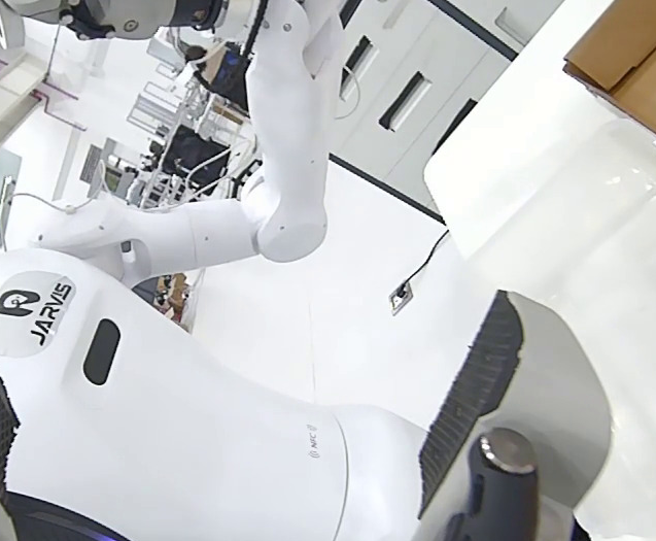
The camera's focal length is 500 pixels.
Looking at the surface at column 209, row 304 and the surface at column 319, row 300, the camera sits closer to the surface at column 319, row 300.
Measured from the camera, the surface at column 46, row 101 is 4.37 metres away.
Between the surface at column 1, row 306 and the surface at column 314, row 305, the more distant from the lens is the surface at column 314, row 305.
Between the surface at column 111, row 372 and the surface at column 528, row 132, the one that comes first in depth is the surface at column 111, row 372.
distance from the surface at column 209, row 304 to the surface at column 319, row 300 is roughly 1.63 metres
